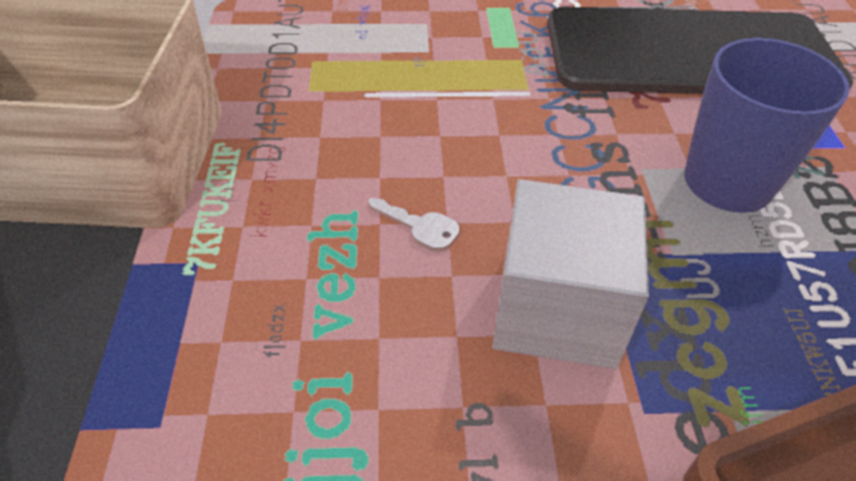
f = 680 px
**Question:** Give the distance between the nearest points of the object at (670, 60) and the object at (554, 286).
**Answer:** 122 mm

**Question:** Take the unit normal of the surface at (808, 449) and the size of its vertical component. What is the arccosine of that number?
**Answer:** 0 deg

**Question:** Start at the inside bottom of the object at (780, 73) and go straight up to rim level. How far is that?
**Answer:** 57 mm

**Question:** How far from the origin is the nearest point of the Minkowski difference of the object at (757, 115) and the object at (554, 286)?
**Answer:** 60 mm

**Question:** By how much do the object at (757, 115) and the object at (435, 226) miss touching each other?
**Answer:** 110 mm

